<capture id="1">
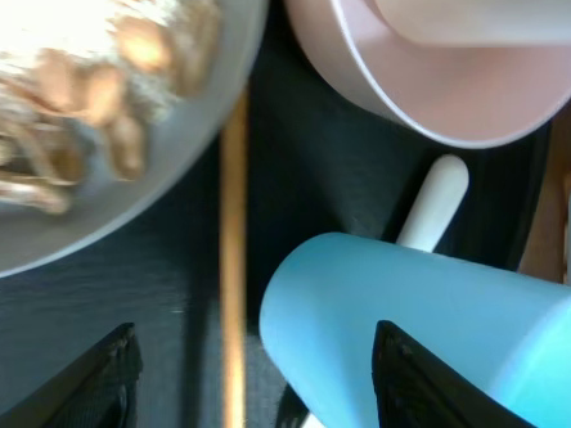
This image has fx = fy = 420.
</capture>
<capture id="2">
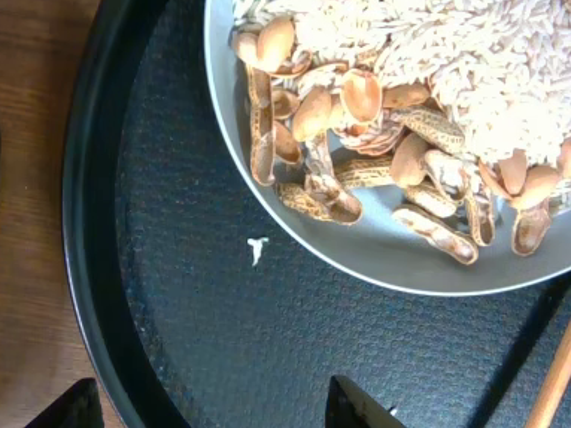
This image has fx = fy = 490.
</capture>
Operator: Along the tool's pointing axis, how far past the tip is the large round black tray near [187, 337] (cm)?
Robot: 9.9 centimetres
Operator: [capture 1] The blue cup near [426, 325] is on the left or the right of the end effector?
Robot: right
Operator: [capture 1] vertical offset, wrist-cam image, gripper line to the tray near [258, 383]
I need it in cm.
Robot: down: 7.3 centimetres
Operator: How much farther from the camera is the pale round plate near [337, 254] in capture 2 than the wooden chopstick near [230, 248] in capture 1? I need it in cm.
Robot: 4.0 centimetres
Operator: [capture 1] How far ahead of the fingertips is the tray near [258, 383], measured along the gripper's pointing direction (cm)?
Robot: 5.0 centimetres
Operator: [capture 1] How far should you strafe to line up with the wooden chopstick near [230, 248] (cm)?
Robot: left: 0.9 centimetres
